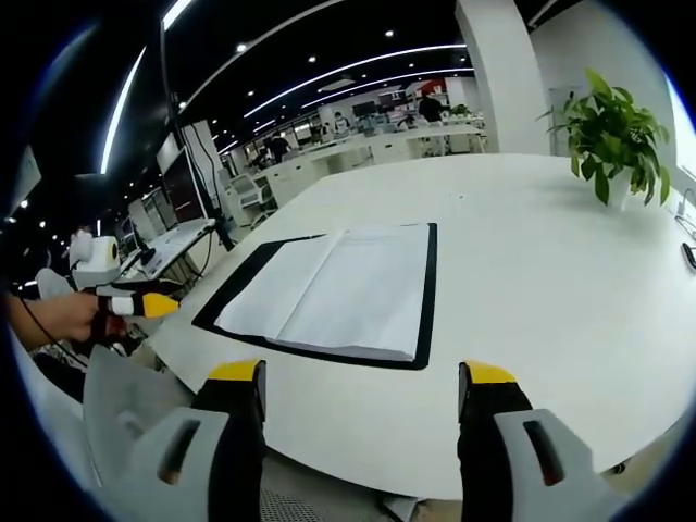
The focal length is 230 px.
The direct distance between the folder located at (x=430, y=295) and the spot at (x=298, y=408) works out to 22 cm.
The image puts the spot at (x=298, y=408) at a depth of 21 cm.
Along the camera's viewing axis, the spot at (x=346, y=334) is 27 cm out.
